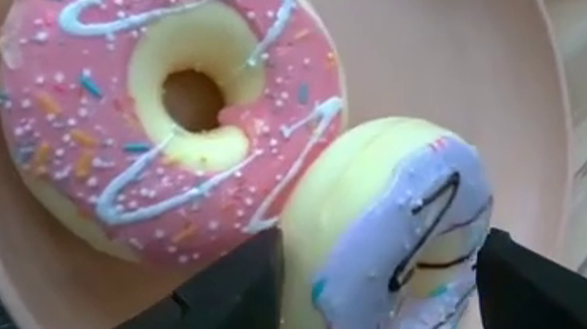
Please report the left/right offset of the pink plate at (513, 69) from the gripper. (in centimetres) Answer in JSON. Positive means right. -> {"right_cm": 5.6}
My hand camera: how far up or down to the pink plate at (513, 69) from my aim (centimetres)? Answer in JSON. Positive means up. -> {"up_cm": 2.4}
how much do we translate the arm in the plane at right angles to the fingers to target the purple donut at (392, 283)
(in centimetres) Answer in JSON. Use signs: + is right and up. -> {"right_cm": 0.1, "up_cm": -0.5}
